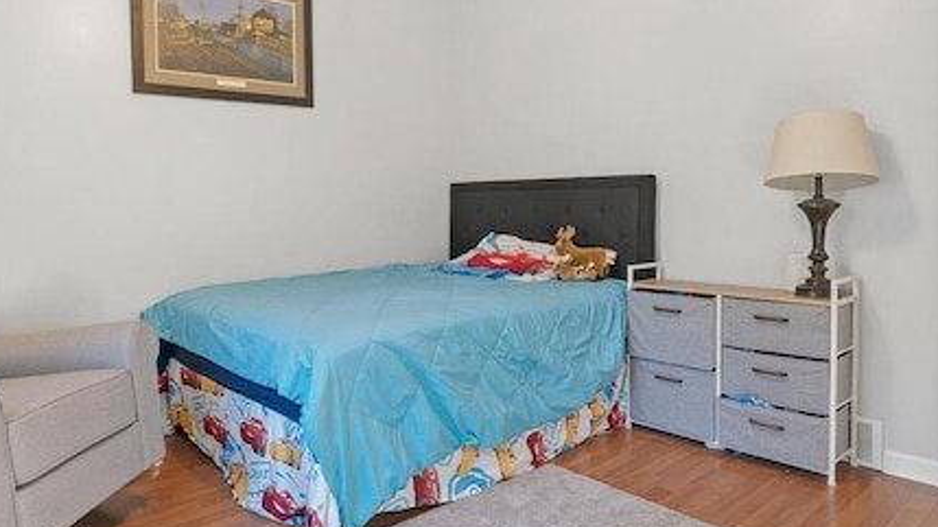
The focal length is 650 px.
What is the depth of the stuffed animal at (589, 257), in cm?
321.2
